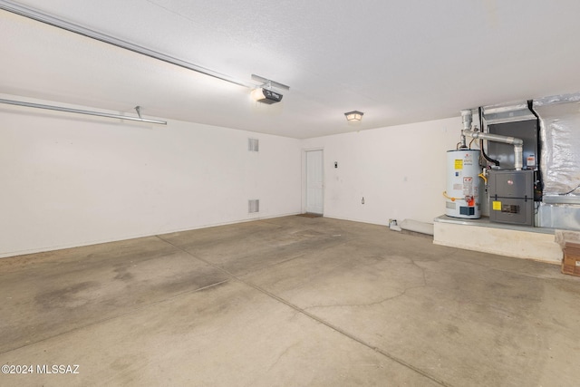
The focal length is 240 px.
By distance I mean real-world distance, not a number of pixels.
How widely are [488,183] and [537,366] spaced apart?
341 centimetres

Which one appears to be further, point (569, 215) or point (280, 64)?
point (569, 215)

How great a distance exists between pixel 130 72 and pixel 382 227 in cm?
565

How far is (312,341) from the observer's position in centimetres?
185

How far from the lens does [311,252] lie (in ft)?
13.1

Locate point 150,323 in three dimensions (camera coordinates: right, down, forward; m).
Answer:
(-1.21, 1.12, 2.11)

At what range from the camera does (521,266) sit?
10.8 feet

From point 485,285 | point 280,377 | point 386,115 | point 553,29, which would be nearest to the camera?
point 280,377

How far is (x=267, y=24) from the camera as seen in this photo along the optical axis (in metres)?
1.97

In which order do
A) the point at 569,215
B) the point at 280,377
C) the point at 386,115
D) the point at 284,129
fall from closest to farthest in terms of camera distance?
the point at 280,377 < the point at 569,215 < the point at 386,115 < the point at 284,129

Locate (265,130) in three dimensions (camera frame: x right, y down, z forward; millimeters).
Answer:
(-668, -1700, 6516)

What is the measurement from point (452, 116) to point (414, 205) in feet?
6.57

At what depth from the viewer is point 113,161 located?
4.71 meters

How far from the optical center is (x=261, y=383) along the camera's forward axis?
1.47 meters

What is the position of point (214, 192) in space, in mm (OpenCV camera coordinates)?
(-1903, -23, 6113)

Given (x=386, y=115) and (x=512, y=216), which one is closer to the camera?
(x=512, y=216)

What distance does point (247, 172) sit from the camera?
6.73 metres

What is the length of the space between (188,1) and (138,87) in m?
2.24

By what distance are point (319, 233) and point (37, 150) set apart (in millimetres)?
5219

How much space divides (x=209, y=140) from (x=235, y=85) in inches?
117

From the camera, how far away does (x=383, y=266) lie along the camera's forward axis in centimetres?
332

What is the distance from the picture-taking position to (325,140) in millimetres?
7406

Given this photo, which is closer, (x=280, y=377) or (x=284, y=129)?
(x=280, y=377)
